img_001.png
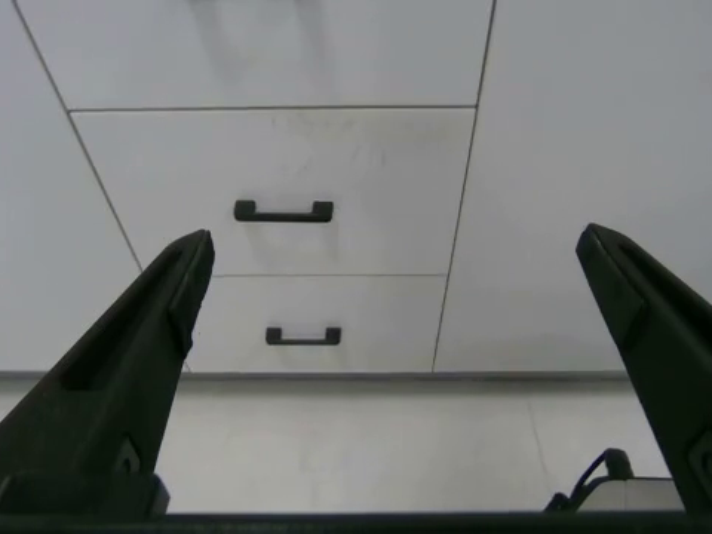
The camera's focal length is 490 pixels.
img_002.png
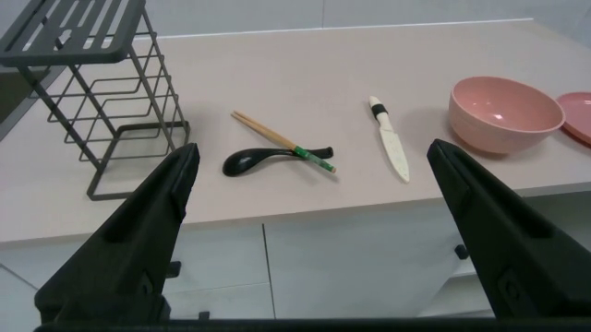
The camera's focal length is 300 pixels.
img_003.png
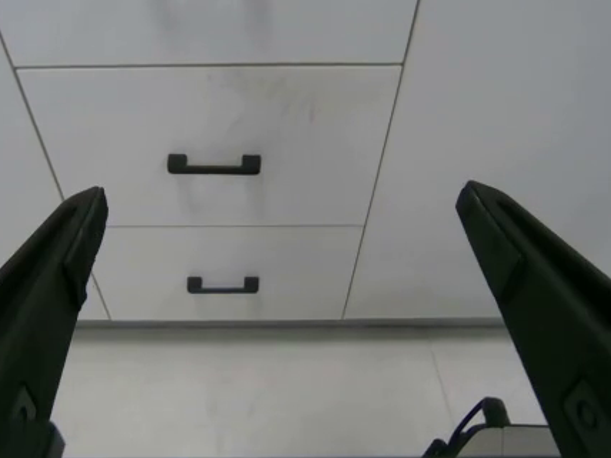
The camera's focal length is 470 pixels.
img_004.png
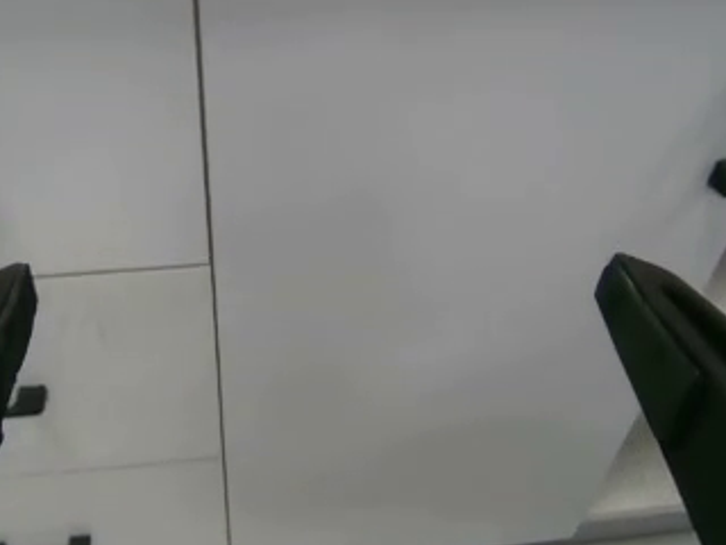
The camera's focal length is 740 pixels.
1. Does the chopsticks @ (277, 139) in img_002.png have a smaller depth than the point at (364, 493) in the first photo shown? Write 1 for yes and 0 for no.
1
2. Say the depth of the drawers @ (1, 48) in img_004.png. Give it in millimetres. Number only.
386
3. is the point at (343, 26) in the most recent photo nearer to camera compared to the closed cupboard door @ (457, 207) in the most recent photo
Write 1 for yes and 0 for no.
1
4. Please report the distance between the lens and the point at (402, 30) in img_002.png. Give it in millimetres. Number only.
829
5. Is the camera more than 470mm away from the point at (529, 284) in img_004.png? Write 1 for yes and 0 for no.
1
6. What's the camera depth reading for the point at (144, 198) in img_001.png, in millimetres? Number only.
515
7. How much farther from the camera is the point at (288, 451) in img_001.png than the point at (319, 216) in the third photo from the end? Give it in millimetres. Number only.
362
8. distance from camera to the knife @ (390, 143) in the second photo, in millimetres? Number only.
471
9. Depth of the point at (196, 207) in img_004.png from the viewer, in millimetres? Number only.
476
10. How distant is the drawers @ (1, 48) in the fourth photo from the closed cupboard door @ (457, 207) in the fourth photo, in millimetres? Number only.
299
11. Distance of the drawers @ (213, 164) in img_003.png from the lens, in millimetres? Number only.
517
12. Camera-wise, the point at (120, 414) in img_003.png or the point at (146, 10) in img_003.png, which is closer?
point at (146, 10) in img_003.png
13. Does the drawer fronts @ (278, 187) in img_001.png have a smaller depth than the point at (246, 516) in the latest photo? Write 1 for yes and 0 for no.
1
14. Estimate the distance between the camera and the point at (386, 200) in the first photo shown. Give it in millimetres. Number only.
513
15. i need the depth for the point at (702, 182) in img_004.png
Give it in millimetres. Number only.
558
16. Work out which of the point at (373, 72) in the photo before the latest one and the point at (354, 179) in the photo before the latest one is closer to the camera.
point at (373, 72) in the photo before the latest one
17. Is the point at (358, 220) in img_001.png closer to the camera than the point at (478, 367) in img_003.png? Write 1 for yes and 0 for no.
1
